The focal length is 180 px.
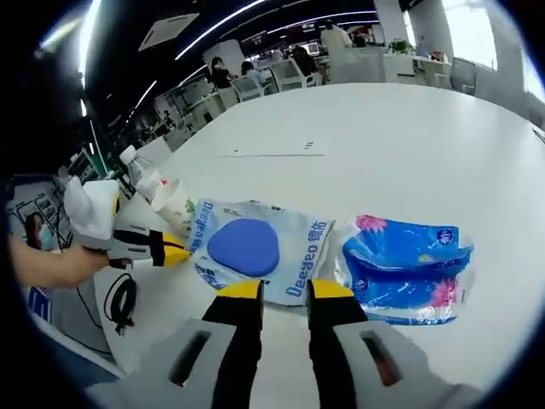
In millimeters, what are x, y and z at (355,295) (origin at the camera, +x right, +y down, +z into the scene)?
(67, 87, 136)

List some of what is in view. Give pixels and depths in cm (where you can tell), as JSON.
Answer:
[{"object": "wipes pack", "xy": [255, 247], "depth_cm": 20.4}, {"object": "blue tissue pack", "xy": [404, 268], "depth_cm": 11.6}, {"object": "black cable", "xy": [123, 298]}, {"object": "cup", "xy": [174, 207], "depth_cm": 23.0}]

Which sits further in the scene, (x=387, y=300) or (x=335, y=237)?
(x=335, y=237)

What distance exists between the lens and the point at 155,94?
368.7cm

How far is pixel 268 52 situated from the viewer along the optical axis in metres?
2.615

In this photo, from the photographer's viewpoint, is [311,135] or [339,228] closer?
[339,228]

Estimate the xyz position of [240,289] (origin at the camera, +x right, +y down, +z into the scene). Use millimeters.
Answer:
(-23, 52, 93)

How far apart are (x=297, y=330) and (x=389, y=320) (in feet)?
0.279

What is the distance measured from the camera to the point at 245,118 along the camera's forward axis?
25.88 inches

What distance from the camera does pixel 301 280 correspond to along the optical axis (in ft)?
0.513

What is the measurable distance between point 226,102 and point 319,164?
11.778 ft

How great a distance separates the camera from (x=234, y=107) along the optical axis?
37.29 inches

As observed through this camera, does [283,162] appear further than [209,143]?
No

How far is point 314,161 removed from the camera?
0.995 ft

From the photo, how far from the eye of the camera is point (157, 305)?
192 mm

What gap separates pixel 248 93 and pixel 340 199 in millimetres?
2912

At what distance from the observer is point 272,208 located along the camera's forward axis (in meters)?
0.234

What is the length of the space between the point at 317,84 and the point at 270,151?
252.5 cm
